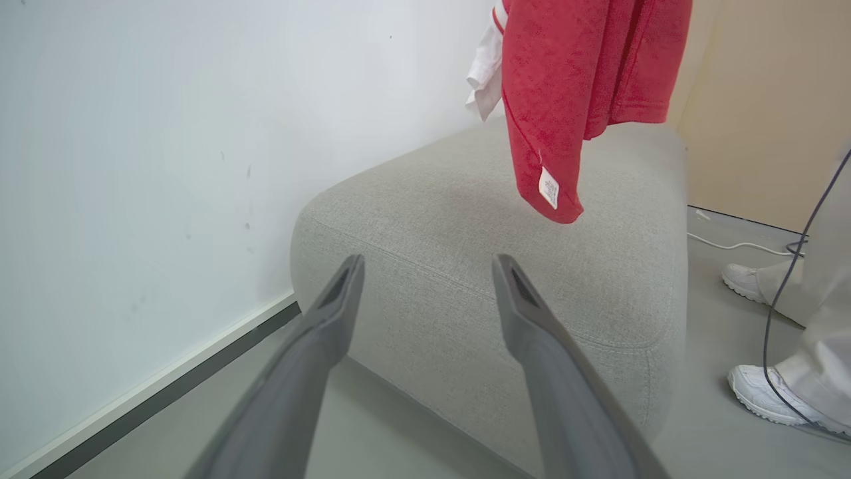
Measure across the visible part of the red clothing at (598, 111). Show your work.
Physical size ≈ 13.3 cm
Opposite edges: (506, 111), (666, 111)
Apparent size = 666 - 506 = 160 px
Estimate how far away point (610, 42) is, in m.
0.238
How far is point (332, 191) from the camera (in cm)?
51.9
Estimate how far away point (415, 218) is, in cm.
43.7
